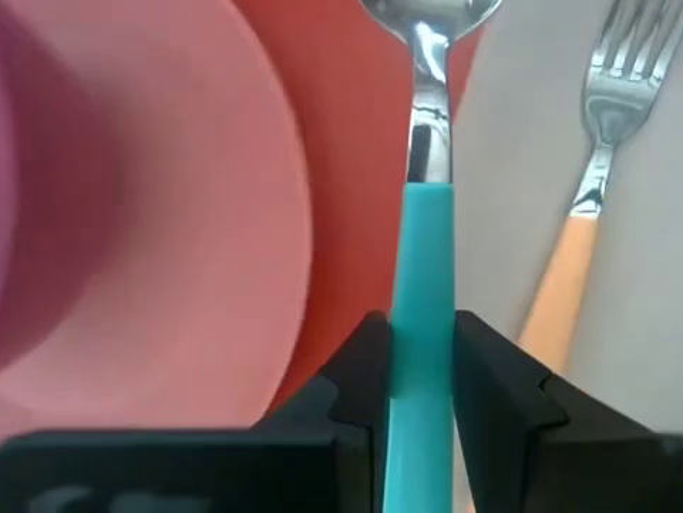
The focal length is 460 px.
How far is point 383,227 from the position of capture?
0.18 meters

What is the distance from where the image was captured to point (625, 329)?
0.16m

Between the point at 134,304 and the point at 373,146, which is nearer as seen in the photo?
the point at 373,146

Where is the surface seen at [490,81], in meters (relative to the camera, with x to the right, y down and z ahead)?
(0.053, -0.062, 0.160)

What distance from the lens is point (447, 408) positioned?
0.09 metres

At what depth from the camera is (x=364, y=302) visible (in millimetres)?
183

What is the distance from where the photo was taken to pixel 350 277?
0.18m

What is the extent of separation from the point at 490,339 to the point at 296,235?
0.10m

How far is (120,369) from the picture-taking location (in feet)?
0.68

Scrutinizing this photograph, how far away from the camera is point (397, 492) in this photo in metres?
0.10

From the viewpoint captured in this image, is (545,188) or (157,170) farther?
(157,170)

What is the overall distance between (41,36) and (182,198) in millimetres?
88

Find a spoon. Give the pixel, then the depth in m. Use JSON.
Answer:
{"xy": [420, 228], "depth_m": 0.101}

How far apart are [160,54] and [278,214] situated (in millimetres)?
79

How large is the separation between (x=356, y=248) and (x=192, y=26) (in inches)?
4.06

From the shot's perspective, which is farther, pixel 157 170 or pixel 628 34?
pixel 157 170

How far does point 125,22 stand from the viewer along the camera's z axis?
0.18 meters

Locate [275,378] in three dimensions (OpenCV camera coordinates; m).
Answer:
(-0.025, 0.047, 0.180)

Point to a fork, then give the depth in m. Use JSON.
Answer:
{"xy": [588, 185], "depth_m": 0.155}
